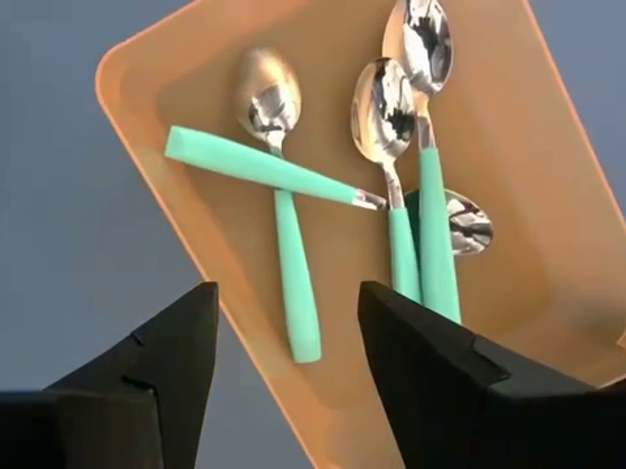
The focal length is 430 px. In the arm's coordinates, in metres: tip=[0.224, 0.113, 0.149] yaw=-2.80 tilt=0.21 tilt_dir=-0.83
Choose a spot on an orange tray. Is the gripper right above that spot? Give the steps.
Orange tray: pixel (574, 261)
Spot straight below the gripper: (298, 225)
Offset right in the picture ≈ 0.163 m
Offset up in the picture ≈ -0.020 m
Picture right, in the arm's axes = (cos(yaw), sin(yaw)) = (cos(-2.80), sin(-2.80)) = (-0.942, -0.335)
Picture up, in the arm's axes = (-sin(yaw), cos(yaw)) = (0.335, -0.942)
Move = offset right * picture right + offset up * picture up = 0.163 * (-0.942, -0.335) + (-0.020) * (0.335, -0.942) = (-0.160, -0.036) m
Target = tip + move = (0.224, 0.113) + (-0.160, -0.036) = (0.064, 0.077) m
Length of the move = sqrt((-0.160)^2 + (-0.036)^2) = 0.164 m
Lined up (within 0.02 m)? 0.164 >= 0.02, so no
